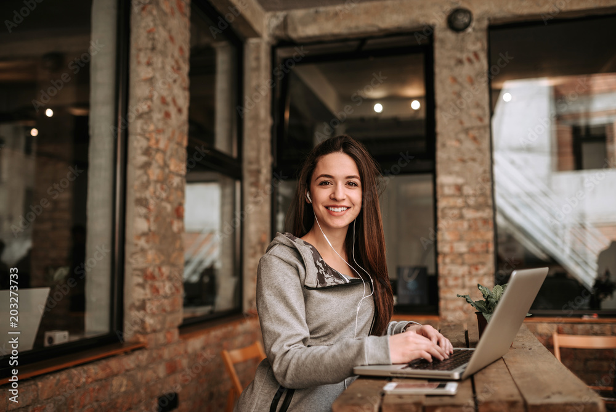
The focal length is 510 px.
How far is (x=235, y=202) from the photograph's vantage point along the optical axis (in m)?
5.15

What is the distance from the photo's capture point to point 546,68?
4.95 metres

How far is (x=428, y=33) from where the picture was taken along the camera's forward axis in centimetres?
509

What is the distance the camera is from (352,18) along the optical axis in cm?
516

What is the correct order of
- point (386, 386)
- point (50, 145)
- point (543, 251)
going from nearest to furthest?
point (386, 386) < point (543, 251) < point (50, 145)

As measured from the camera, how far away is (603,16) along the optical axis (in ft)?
15.8

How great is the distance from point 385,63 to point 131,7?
110 inches

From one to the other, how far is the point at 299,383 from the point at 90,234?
2294mm

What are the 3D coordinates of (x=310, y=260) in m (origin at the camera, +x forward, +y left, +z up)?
(1.66, -0.01, -0.18)

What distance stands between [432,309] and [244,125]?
2.67 meters

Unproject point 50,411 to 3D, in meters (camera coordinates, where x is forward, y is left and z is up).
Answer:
(2.46, 1.25, -1.00)

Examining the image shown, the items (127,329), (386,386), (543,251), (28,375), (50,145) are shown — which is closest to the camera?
(386,386)

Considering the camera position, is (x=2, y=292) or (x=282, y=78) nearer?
(x=2, y=292)

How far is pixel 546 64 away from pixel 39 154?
230 inches

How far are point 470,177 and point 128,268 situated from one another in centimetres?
316

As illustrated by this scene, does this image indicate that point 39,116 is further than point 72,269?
Yes

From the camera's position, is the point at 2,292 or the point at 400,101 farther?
the point at 400,101

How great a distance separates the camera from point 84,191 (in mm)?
3402

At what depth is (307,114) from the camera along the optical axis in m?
5.54

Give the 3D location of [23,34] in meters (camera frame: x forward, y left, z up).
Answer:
(3.12, 1.75, 1.05)

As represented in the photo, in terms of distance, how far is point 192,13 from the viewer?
436cm

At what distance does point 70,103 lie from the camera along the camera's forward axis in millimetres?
5004

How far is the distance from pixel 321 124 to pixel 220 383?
2817mm
